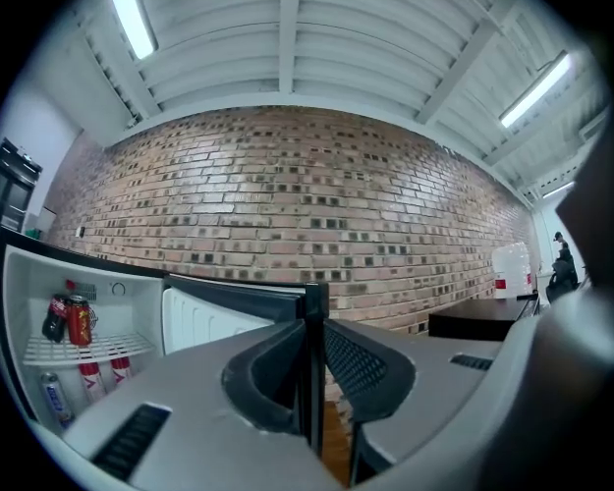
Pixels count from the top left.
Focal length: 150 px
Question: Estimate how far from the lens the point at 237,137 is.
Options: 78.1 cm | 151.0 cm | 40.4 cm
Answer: 78.1 cm

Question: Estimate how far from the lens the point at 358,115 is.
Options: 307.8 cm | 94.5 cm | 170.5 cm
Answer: 94.5 cm

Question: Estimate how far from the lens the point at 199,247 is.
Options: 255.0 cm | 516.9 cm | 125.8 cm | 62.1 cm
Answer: 62.1 cm

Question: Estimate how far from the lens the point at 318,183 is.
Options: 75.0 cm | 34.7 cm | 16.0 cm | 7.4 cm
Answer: 75.0 cm

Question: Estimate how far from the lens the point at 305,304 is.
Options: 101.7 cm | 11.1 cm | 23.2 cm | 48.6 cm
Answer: 11.1 cm

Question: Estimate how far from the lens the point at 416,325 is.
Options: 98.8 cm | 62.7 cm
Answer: 62.7 cm

